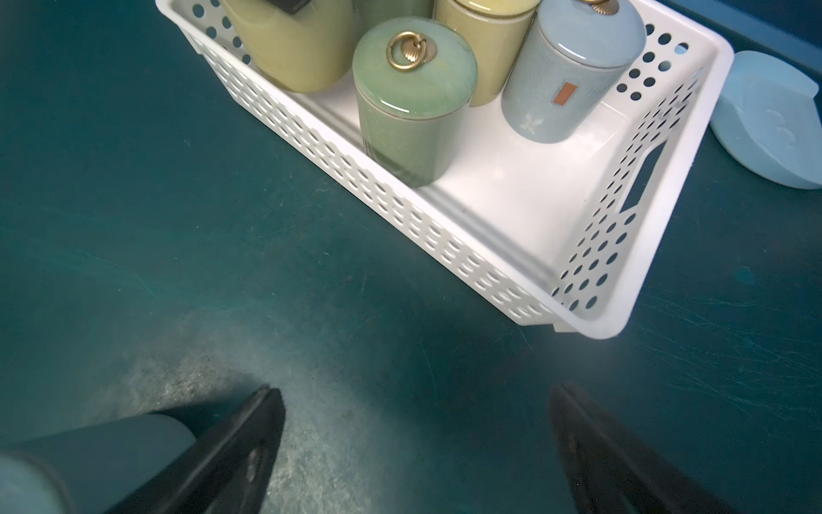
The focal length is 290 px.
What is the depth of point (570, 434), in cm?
8.7
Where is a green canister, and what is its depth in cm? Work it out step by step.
Pixel: (415, 63)
Edges: (356, 83), (464, 116)
Size in pixels = √((464 − 356)² + (116 − 83)²) = 113 px
Real size ≈ 7.2 cm
Depth = focal length × real size / size in pixels = 290 × 7.2 / 113 = 18.5 cm
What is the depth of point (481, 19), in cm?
21.0
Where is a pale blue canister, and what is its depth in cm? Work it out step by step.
Pixel: (583, 45)
Edges: (530, 29), (605, 93)
Size in pixels = √((605 − 530)² + (93 − 29)²) = 99 px
Real size ≈ 7.3 cm
Depth = focal length × real size / size in pixels = 290 × 7.3 / 99 = 21.4 cm
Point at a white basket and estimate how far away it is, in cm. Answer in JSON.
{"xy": [523, 220], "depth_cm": 25.8}
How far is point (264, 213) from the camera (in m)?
0.238
